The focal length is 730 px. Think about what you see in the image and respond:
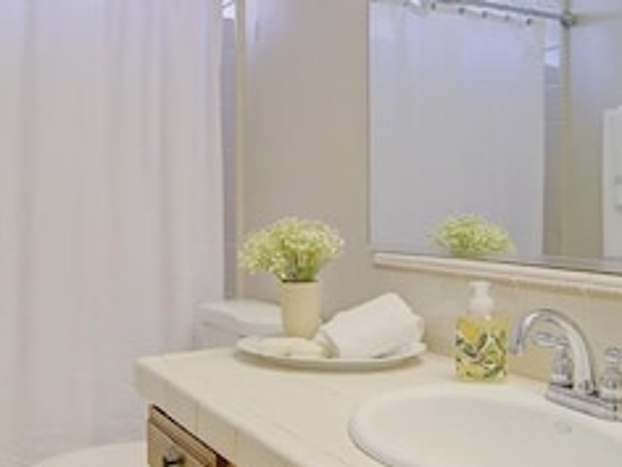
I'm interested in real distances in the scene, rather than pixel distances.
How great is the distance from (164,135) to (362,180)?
0.74m

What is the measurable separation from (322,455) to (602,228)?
2.13 feet

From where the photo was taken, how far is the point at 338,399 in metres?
1.23

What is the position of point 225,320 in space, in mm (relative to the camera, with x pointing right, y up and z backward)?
(-240, -240, -2066)

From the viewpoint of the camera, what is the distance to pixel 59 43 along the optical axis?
6.97 feet

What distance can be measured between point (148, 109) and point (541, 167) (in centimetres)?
129

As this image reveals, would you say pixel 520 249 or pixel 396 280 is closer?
pixel 520 249

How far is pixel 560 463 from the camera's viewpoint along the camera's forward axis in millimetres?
1082

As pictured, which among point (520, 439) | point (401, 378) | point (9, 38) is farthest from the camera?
point (9, 38)

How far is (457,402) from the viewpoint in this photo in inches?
48.0

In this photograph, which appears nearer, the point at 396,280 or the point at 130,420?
the point at 396,280

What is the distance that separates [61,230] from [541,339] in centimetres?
147

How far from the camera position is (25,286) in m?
2.10

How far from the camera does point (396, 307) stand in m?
1.51

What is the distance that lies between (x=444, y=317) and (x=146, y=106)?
3.88 ft

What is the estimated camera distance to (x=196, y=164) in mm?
2291

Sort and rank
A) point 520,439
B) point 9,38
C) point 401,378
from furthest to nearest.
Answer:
point 9,38 > point 401,378 > point 520,439

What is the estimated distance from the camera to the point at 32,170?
2104 millimetres

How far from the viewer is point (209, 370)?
4.68 ft

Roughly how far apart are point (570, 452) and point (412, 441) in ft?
0.78

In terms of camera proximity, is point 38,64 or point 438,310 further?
point 38,64

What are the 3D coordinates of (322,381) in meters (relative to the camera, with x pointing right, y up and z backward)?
(0.02, -0.27, -1.35)

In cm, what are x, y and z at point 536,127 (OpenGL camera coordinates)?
(44, 21, -140)
